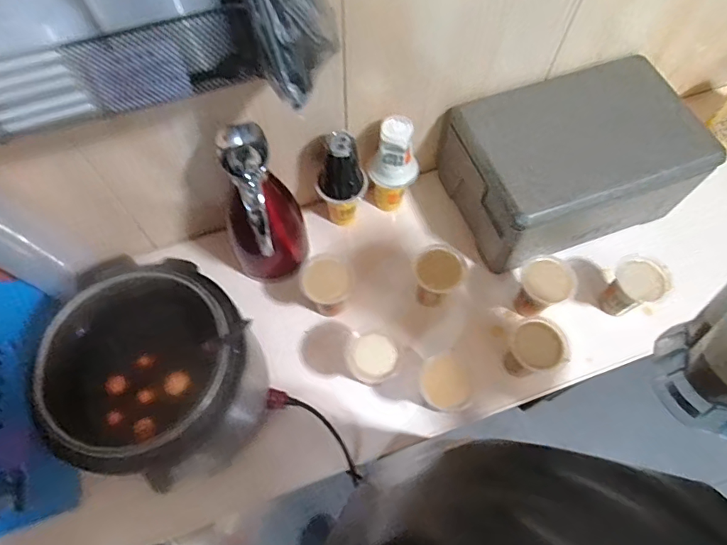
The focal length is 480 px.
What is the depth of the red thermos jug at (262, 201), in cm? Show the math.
Endpoints: (240, 122), (280, 279)
Actual size ≈ 26.5 cm
Apparent size = √((280 - 240)² + (279 - 122)²) = 162 px
Distance from the camera = focal length · actual size / apparent size = 480 · 26.5 / 162 = 78.5 cm
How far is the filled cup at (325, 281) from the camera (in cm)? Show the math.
Endpoints: (325, 254), (325, 316)
Actual size ≈ 10.6 cm
Apparent size = 316 - 254 = 62 px
Distance from the camera = focal length · actual size / apparent size = 480 · 10.6 / 62 = 82.1 cm
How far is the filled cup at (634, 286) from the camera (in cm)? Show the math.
Endpoints: (598, 304), (669, 277)
Actual size ≈ 13.3 cm
Apparent size = √((669 - 598)² + (304 - 277)²) = 76 px
Distance from the camera = focal length · actual size / apparent size = 480 · 13.3 / 76 = 84.0 cm
